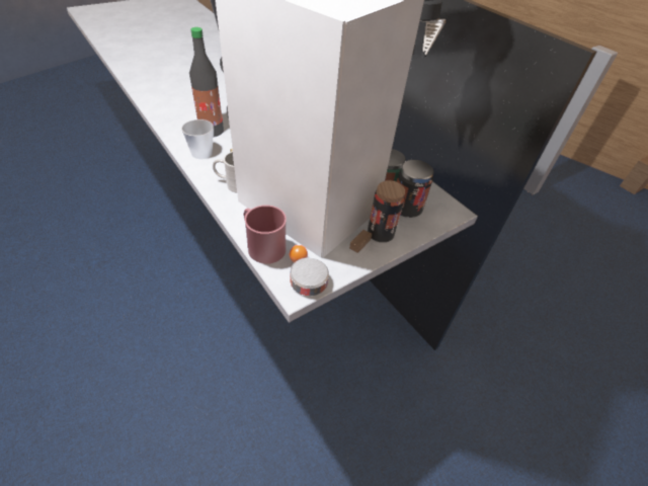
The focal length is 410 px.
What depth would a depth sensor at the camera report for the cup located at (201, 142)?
1137 millimetres

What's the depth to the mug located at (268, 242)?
883 millimetres

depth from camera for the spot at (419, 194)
1011 millimetres

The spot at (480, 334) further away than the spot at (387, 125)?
yes

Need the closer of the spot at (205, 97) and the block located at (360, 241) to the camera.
the block located at (360, 241)

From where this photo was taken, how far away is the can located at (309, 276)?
872 millimetres

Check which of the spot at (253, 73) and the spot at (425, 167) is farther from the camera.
the spot at (425, 167)

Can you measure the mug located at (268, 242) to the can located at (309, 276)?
115 millimetres

